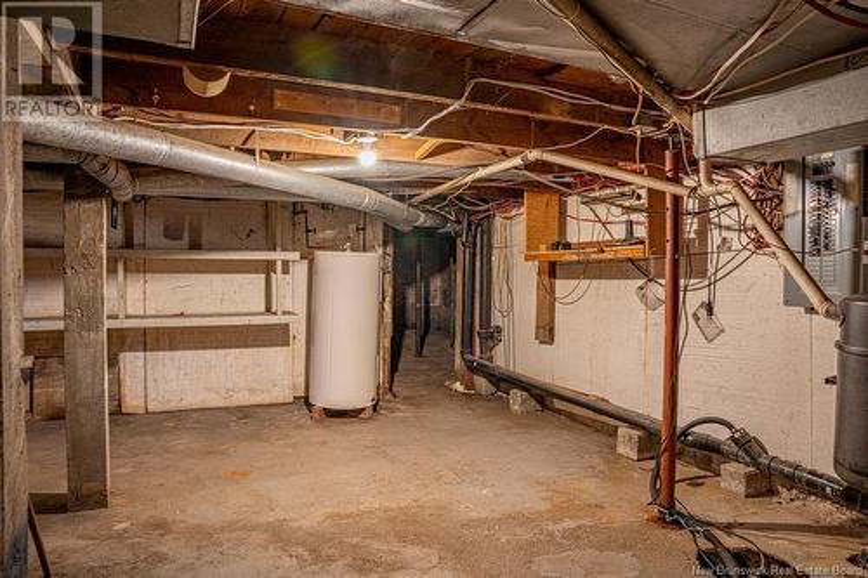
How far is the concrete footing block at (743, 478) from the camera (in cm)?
321.9
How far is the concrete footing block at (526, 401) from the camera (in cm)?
529.3
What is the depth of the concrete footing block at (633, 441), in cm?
389.8
